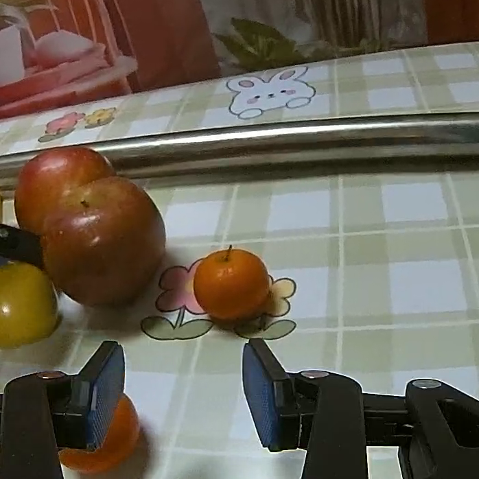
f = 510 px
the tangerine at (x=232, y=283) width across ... 3.5 cm
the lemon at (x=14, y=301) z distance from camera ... 24.7 cm
